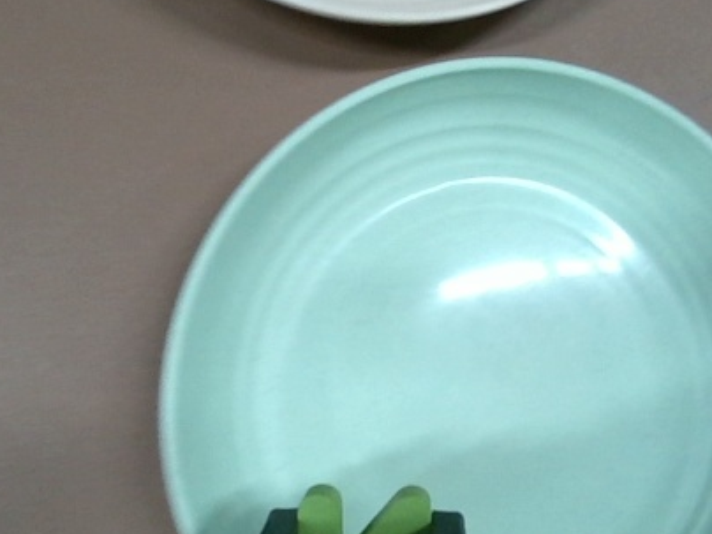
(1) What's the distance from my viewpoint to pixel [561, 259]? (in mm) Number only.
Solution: 217
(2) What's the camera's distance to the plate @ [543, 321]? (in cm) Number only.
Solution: 21.4
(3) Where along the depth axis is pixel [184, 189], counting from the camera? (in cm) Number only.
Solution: 21.2
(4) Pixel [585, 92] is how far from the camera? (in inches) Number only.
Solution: 8.0
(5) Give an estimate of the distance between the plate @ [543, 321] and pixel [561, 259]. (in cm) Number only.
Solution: 2.1
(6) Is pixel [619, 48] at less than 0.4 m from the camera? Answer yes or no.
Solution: Yes.
